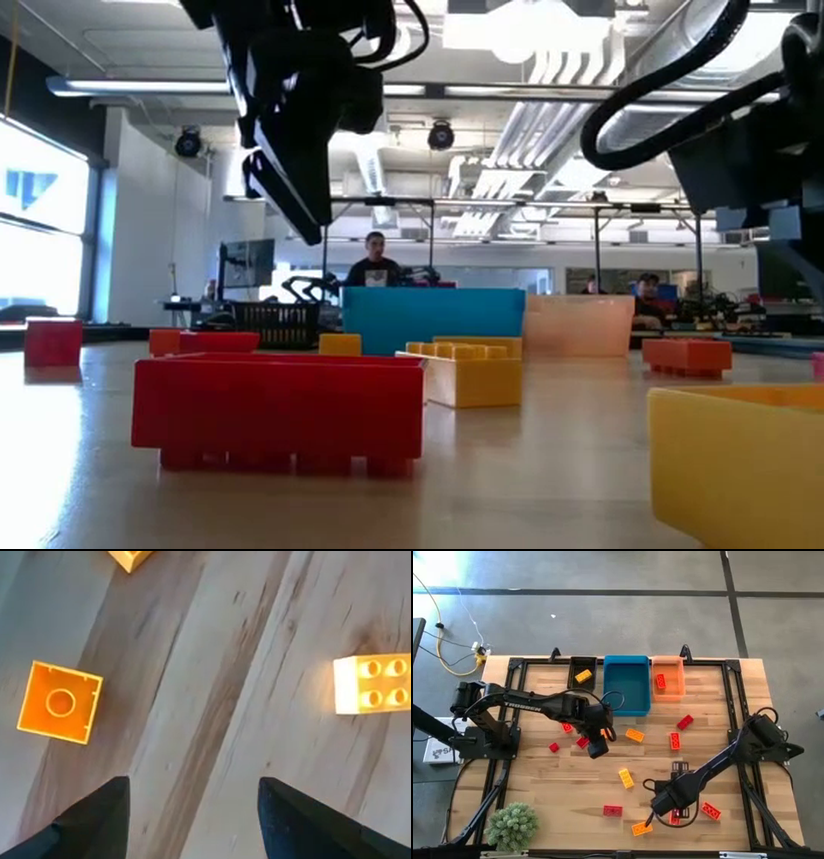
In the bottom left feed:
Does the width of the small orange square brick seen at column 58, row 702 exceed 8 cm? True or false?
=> False
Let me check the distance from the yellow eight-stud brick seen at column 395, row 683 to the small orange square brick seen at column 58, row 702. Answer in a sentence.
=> Measured point to point, the yellow eight-stud brick seen at column 395, row 683 and the small orange square brick seen at column 58, row 702 are 18.1 cm apart.
